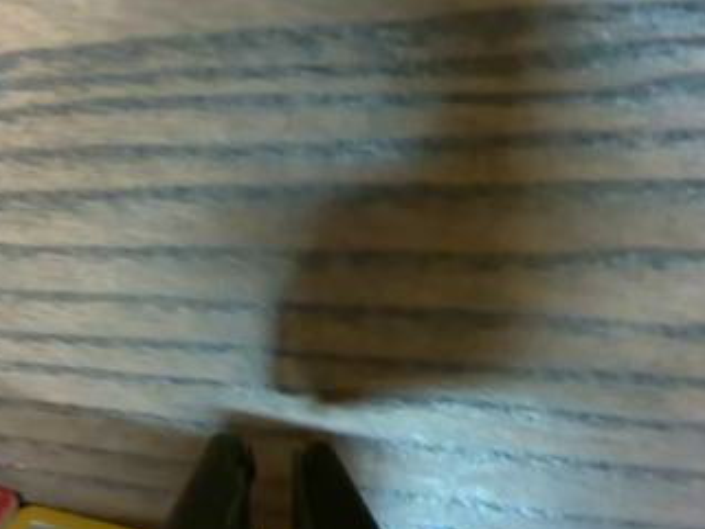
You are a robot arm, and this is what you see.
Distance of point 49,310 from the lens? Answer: Depth: 11.2 cm.
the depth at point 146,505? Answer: Estimated at 12.2 cm.
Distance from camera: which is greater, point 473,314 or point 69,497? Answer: It's point 69,497.
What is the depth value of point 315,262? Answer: Estimated at 10.2 cm.
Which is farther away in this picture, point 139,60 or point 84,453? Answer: Point 84,453 is deeper.
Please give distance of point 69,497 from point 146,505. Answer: About 1.5 cm apart.
